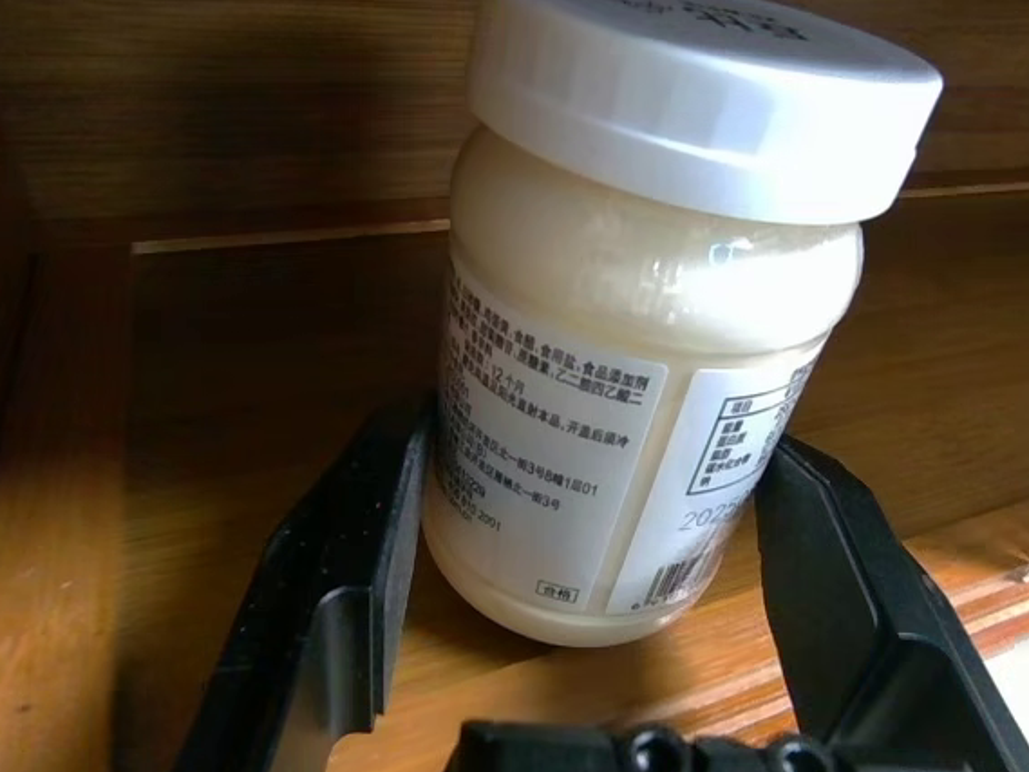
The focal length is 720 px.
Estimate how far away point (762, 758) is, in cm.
6.1
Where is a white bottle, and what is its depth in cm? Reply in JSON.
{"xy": [679, 160], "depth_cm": 6.4}
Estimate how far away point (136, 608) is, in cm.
10.7
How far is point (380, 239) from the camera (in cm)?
19.7
